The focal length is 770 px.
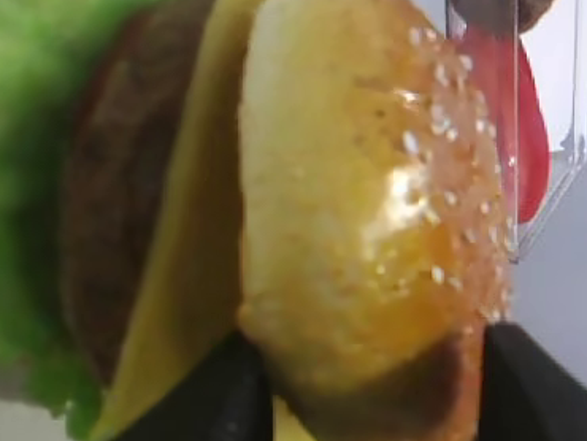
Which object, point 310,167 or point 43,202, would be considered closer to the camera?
point 310,167

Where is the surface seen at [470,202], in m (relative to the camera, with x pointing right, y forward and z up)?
(0.029, 0.125, 0.003)

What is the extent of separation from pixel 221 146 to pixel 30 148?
0.114 feet

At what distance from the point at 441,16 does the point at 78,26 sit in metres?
0.174

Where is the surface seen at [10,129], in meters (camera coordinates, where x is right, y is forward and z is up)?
(-0.045, 0.132, 0.015)

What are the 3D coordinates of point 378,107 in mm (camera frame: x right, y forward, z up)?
(12, 107, 16)

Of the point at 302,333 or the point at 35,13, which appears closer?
the point at 302,333

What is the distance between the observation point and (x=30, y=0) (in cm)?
13.4

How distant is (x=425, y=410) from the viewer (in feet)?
0.376

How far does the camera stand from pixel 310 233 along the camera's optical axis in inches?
4.06

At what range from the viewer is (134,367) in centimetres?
11.9

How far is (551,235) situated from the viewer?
184.7 cm

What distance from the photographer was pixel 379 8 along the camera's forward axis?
0.115 metres

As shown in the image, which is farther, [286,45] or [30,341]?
[30,341]

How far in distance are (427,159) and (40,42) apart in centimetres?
6.9

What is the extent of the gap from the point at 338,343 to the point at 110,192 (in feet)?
0.150

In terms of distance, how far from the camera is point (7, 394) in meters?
0.157

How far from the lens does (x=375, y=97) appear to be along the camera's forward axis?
0.107 meters

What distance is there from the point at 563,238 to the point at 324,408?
6.044 ft

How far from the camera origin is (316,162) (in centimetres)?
10.4

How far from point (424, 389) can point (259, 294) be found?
2.9cm
